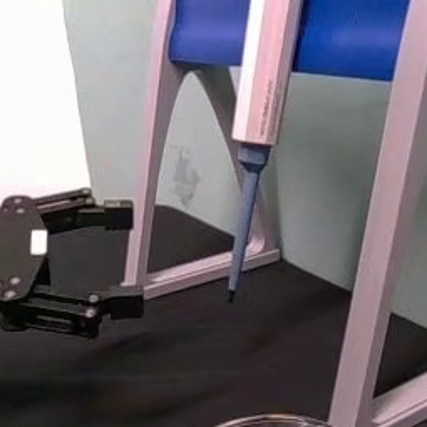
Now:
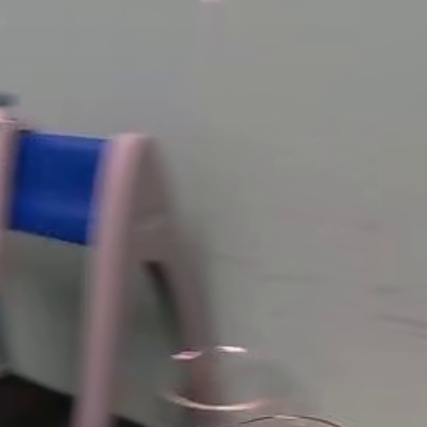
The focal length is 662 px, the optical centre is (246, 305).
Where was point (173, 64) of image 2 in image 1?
out of view
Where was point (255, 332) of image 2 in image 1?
out of view
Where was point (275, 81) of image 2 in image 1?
out of view
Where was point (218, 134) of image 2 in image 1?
out of view
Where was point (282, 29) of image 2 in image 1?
out of view
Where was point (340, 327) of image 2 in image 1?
out of view
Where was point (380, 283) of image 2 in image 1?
out of view
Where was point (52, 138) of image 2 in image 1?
out of view
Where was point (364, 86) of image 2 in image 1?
out of view
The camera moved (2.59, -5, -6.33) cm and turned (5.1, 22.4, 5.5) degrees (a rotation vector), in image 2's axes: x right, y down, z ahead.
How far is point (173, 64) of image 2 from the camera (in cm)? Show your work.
Same point in image 1: out of view, so can't triangulate
Depth by eye ≈ 47.5 cm
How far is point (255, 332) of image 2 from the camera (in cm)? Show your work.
Same point in image 1: out of view, so can't triangulate
Depth by eye ≈ 50.6 cm
